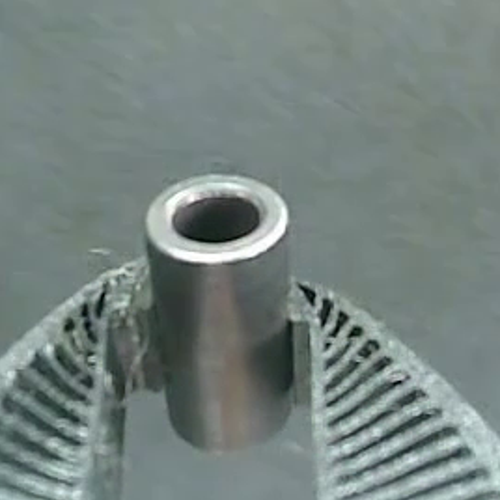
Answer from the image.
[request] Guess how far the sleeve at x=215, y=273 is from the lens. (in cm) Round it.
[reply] 11cm from the camera.
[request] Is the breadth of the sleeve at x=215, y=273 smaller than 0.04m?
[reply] yes
